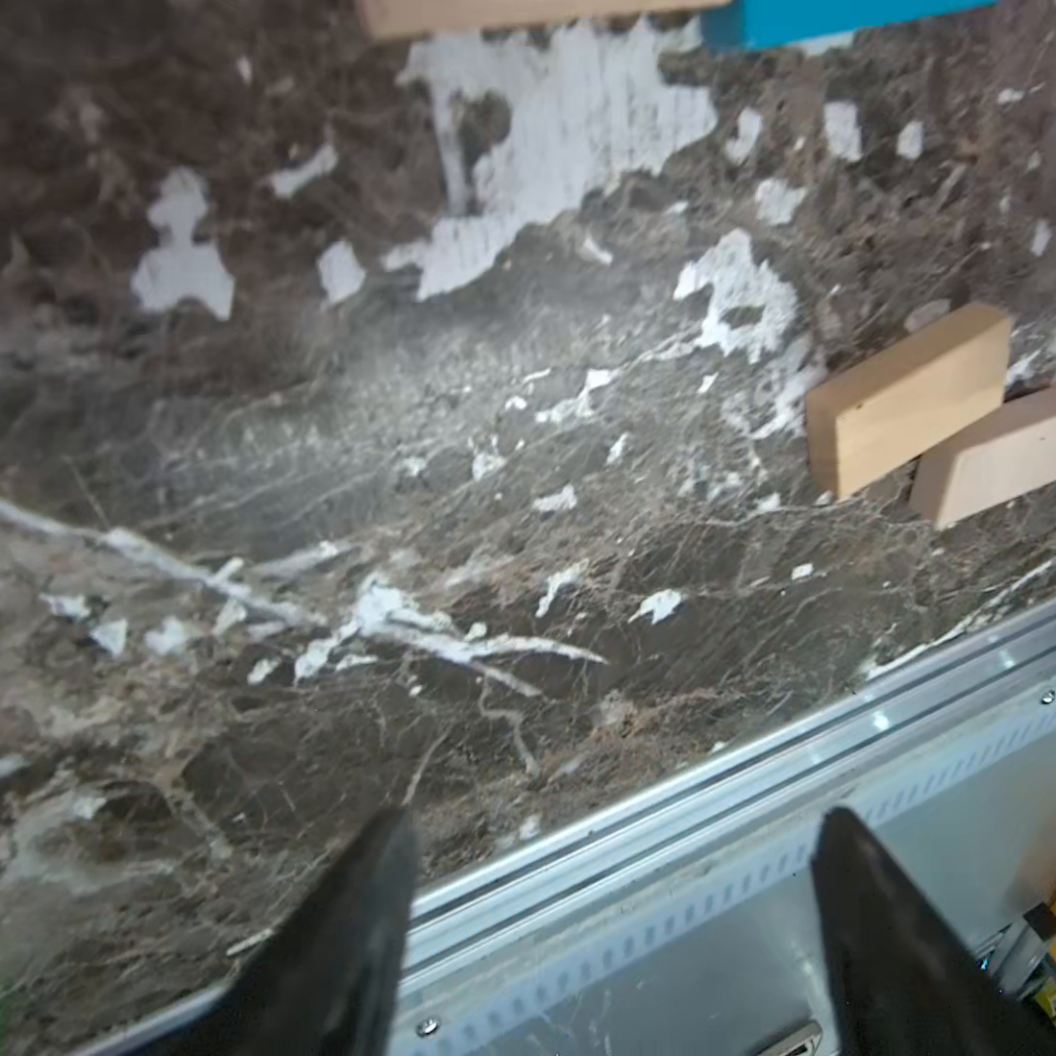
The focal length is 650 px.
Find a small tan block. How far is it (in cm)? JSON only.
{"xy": [922, 389], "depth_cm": 17.4}
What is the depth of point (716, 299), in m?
0.151
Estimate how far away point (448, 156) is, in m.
0.114
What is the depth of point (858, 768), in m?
0.316
